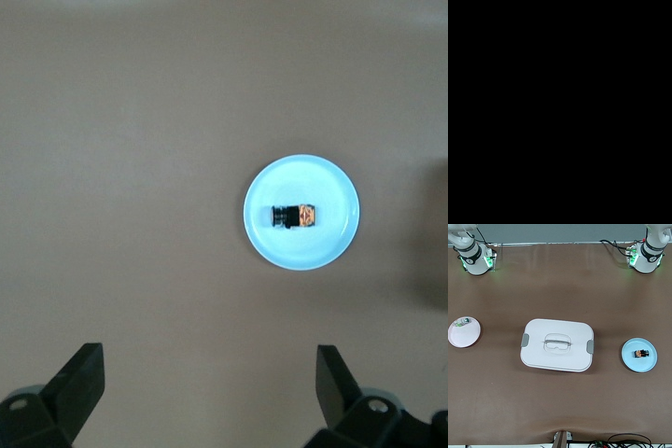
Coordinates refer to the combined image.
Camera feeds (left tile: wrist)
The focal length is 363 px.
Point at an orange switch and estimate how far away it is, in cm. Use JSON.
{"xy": [295, 216], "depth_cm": 57.0}
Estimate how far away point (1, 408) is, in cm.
10.4
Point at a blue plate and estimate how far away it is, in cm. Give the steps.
Pixel: (304, 177)
Edge pixels: (259, 253), (342, 170)
Size in pixels = sqrt((342 - 259)**2 + (253 - 170)**2) = 117 px
True size ~ 18.7 cm
Depth = focal length * true size / size in pixels = 363 * 18.7 / 117 = 58.0 cm
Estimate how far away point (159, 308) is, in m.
0.62
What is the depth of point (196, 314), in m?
0.62
